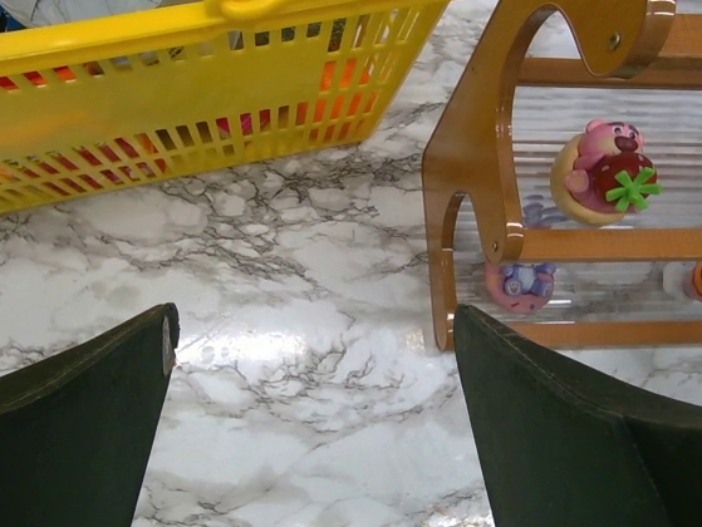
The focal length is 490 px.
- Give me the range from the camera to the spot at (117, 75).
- 27.6 cm
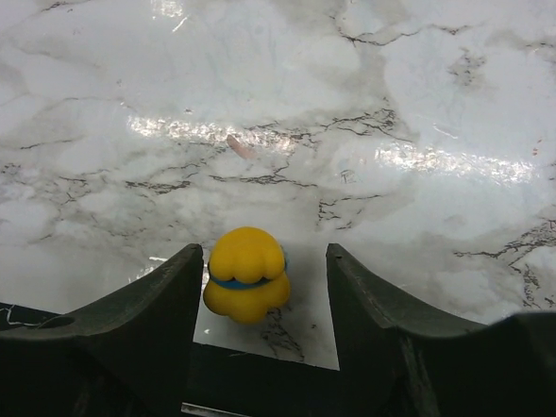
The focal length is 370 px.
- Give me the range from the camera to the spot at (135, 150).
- 17.2 cm
